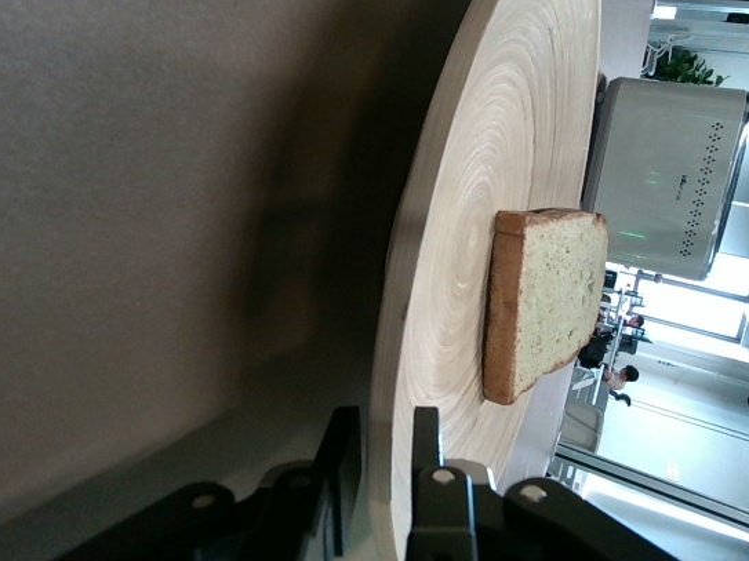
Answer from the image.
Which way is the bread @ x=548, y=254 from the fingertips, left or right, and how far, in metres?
0.080 right

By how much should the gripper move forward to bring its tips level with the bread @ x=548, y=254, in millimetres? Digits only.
138

